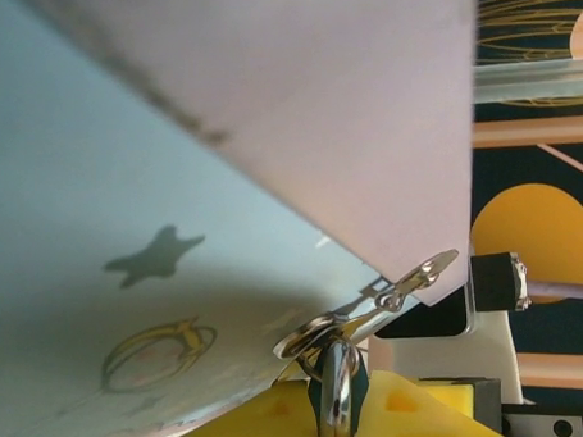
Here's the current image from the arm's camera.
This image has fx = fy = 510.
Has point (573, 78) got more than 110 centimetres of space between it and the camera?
No
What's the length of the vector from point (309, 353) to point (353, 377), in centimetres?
Approx. 1.8 centimetres
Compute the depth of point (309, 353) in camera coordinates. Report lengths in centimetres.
Approx. 9.4 centimetres
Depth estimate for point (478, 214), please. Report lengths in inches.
Approx. 29.0 inches
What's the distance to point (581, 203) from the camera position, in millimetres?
Approx. 693 millimetres
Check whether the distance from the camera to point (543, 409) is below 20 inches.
Yes
